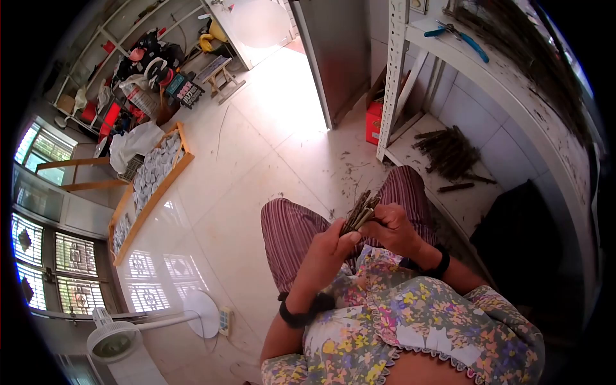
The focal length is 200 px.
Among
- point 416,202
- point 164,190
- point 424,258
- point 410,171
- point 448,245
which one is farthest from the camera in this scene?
point 164,190

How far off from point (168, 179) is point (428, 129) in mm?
1984

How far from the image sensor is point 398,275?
30.2 cm

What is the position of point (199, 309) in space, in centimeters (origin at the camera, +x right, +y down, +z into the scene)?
(-77.6, 72.5, 105.2)

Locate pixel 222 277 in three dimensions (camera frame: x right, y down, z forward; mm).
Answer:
(-565, 463, 1079)

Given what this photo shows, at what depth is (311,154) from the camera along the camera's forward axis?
1.18 meters

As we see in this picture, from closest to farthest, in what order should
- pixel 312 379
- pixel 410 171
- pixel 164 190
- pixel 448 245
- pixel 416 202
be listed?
pixel 312 379 < pixel 416 202 < pixel 410 171 < pixel 448 245 < pixel 164 190

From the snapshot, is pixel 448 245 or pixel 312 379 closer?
pixel 312 379

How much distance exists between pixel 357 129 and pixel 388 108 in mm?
555

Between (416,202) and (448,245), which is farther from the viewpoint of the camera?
(448,245)

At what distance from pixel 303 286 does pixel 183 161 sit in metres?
1.65

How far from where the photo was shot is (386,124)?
74.9cm

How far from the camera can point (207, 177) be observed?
1330mm

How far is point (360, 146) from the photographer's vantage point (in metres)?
1.15

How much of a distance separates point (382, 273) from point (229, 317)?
113.3 centimetres

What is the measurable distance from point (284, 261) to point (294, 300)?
23.2cm

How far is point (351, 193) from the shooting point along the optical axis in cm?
108.3

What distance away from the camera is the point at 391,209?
0.27m

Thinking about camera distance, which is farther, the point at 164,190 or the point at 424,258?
the point at 164,190

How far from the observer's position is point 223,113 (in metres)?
1.49

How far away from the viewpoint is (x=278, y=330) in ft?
0.92

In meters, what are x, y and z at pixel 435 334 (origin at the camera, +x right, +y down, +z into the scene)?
(0.139, 0.147, 0.153)

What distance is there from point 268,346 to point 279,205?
1.385 feet
